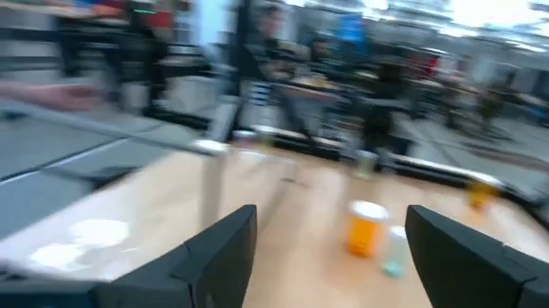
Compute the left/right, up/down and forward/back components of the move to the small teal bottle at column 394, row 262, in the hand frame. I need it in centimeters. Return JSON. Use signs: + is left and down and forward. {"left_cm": -10.7, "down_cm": 19.5, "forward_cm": 23.3}
